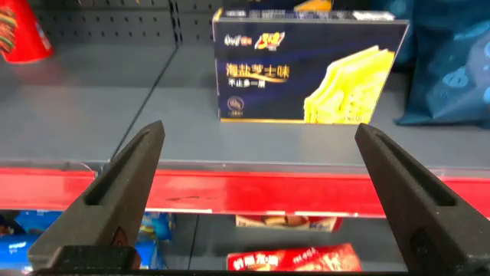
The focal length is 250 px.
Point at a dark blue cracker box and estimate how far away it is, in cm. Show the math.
Position in the image: (305, 61)
Edge pixels: (215, 65), (390, 68)
Size in pixels = √((390 - 215)² + (68 - 65)²) = 175 px
Real size ≈ 16.3 cm
Distance = focal length × real size / size in pixels = 250 × 16.3 / 175 = 23.3 cm
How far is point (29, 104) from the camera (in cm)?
31.0
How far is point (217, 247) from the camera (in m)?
0.602
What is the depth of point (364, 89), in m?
0.245
